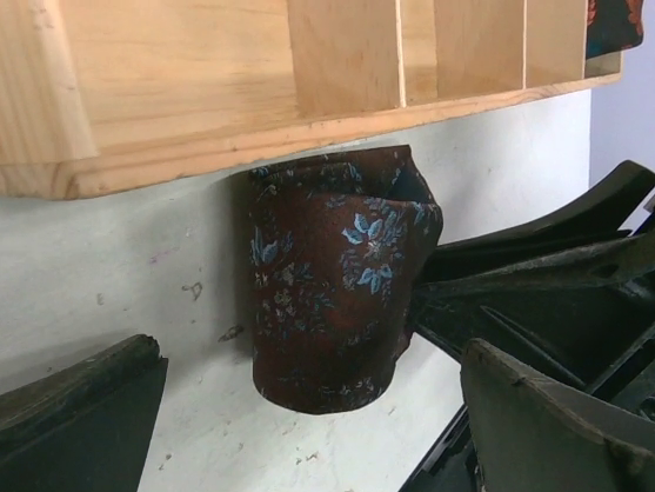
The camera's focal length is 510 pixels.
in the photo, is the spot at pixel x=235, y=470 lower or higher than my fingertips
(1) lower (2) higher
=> (1) lower
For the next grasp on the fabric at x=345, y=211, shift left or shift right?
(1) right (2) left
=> (1) right
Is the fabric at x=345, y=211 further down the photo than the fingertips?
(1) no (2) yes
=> (1) no
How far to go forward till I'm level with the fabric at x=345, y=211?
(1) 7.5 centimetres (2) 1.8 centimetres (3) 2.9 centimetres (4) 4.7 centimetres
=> (3) 2.9 centimetres
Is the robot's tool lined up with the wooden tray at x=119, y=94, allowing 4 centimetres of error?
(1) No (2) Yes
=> (1) No
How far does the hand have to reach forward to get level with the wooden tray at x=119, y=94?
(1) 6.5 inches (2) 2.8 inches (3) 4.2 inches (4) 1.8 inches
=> (4) 1.8 inches
